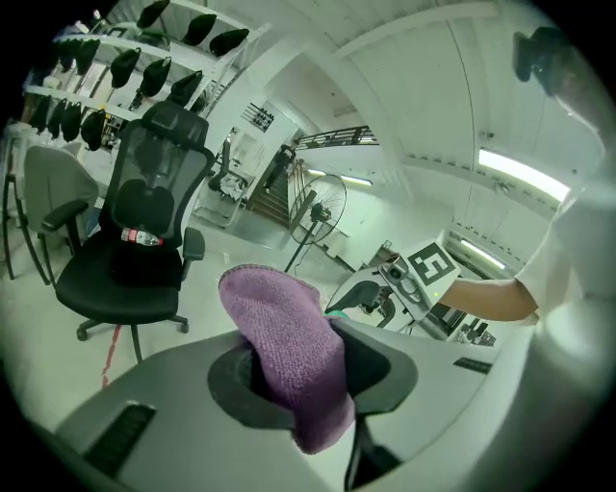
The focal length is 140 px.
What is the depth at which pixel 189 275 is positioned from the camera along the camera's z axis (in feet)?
3.648

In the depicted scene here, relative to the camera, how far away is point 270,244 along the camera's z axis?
2.178 meters

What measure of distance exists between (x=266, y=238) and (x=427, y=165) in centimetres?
294.0

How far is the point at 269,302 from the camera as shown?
0.262 ft

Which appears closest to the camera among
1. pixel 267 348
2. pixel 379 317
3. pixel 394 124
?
pixel 267 348

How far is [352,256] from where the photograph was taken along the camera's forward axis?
3.831 m

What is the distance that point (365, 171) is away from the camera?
3.760 meters

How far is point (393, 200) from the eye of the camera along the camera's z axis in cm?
341.4

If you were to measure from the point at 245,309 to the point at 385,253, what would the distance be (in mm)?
3525

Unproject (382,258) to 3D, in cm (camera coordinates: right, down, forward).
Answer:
(164.6, 24.3, 314.0)

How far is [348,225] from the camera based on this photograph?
4.181 meters

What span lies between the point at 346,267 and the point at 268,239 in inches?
92.21

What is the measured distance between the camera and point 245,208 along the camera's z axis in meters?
3.259

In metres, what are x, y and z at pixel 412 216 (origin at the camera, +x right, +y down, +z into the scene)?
(2.384, -0.746, 2.982)

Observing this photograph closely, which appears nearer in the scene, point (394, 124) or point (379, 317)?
point (394, 124)

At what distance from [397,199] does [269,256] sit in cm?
339.1

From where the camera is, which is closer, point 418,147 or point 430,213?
point 418,147
